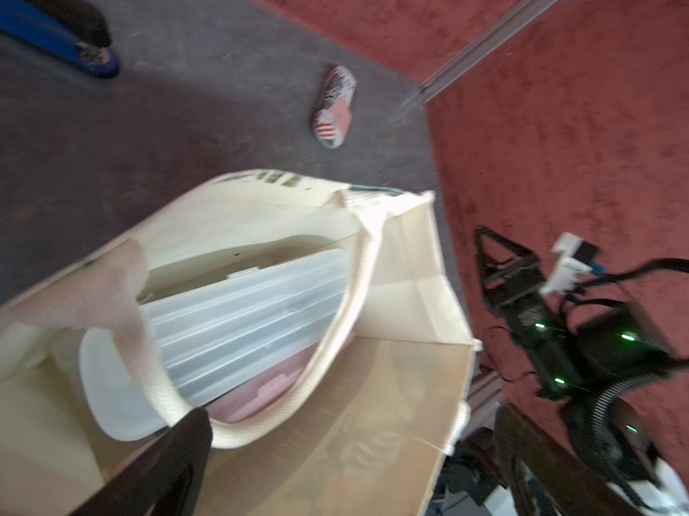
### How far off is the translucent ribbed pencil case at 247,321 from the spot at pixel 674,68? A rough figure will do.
approx. 743 mm

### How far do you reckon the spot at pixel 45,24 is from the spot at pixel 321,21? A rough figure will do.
approx. 427 mm

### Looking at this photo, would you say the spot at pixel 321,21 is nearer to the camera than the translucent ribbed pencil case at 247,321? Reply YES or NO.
NO

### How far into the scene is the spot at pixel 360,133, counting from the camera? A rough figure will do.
approx. 585 mm

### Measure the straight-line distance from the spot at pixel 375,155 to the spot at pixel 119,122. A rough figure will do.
approx. 420 mm

